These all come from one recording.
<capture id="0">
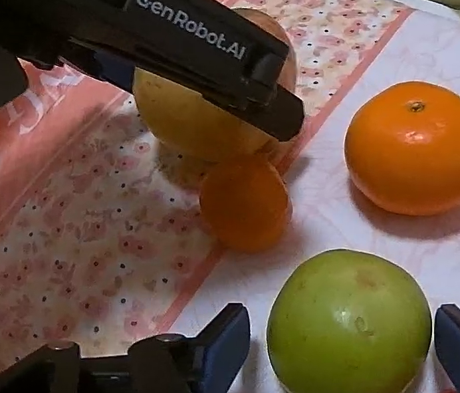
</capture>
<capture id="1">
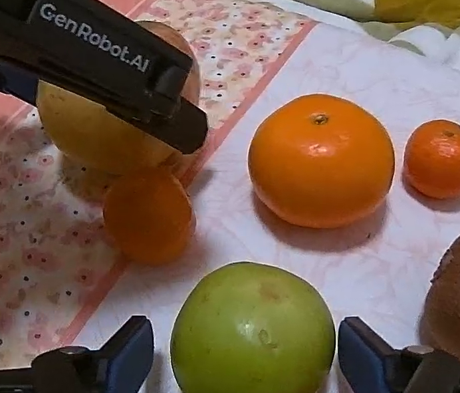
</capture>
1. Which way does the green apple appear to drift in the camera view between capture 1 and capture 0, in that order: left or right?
right
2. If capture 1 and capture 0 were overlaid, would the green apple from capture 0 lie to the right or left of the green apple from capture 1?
right
